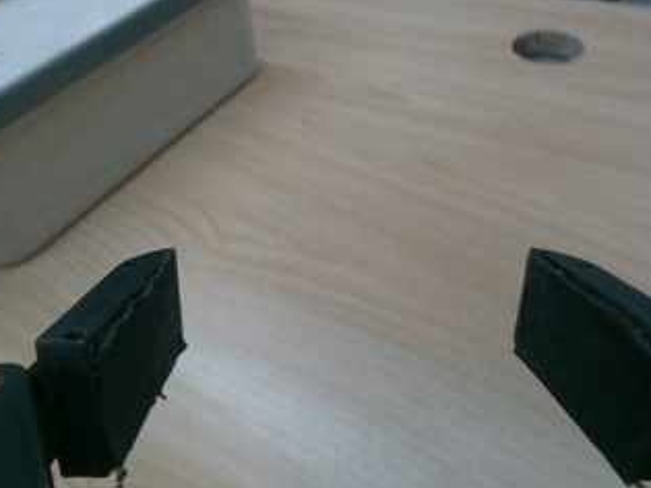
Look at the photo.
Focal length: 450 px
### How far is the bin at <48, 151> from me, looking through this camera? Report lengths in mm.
228 mm.

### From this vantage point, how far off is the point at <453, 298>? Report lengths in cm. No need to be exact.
21 cm.

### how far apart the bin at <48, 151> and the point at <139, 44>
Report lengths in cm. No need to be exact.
8 cm.

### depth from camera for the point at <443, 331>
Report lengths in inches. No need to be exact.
8 in.

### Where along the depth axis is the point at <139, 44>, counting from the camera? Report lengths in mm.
245 mm.

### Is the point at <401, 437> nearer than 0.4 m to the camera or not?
Yes.

